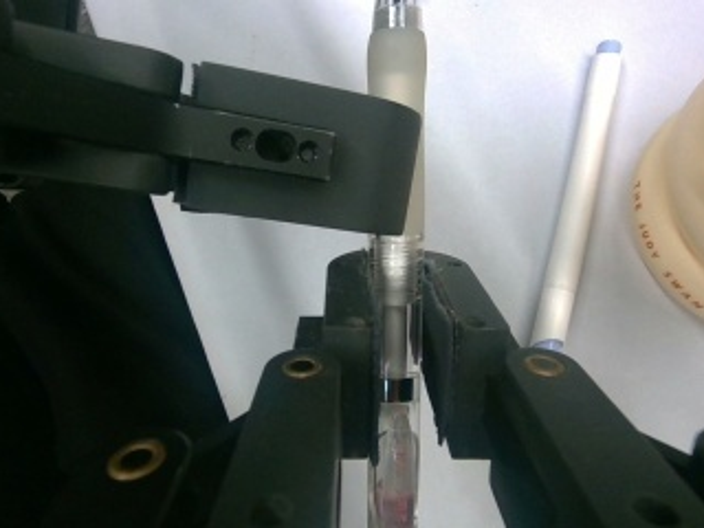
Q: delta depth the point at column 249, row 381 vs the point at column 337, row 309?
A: 13.5 cm.
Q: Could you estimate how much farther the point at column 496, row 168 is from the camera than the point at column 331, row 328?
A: 14.1 cm.
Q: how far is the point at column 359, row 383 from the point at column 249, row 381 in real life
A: 15.0 cm.
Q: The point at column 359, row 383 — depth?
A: 7.9 cm.
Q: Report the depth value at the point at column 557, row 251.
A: 19.7 cm.
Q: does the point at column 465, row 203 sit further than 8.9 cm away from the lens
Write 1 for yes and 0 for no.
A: 1
